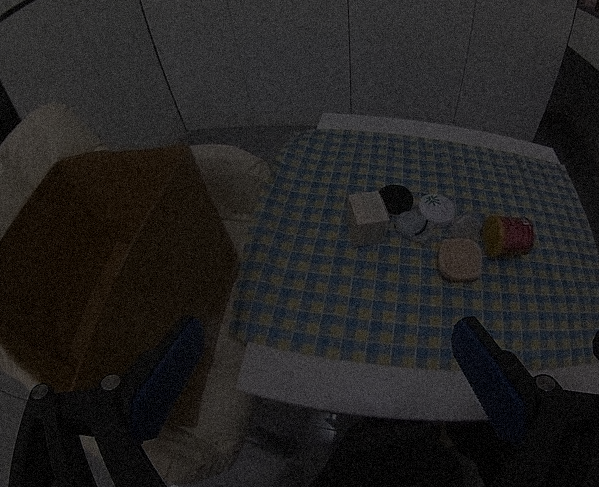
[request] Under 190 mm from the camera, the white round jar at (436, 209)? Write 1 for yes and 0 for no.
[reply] 0
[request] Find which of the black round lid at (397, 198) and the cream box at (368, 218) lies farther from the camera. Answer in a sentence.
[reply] Between the black round lid at (397, 198) and the cream box at (368, 218), the greater distance from the camera belongs to the black round lid.
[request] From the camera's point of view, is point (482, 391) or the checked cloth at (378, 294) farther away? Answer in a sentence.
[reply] Depth comparison of the checked cloth at (378, 294) and point (482, 391): the farther is the checked cloth at (378, 294).
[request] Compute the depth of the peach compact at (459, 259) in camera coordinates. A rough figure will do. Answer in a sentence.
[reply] The z-distance from the camera to the peach compact at (459, 259) is 350 mm.
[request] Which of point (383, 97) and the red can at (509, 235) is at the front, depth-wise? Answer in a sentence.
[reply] The nearer to the camera, of point (383, 97) and the red can at (509, 235), is the red can at (509, 235).
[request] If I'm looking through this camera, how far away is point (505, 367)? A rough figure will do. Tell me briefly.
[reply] The camera sees point (505, 367) at a depth of 68 mm.
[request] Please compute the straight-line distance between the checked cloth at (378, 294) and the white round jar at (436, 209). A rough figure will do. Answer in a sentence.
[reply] Between the checked cloth at (378, 294) and the white round jar at (436, 209), the distance is 160 mm.
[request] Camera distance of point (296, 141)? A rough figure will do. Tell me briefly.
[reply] Point (296, 141) appears at a camera distance of 538 mm.
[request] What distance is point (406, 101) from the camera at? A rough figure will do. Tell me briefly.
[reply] The range from the camera to point (406, 101) is 1110 mm.
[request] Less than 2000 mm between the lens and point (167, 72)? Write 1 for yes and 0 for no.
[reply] 1
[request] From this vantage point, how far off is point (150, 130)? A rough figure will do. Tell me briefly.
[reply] Point (150, 130) sits 1217 mm from the camera.
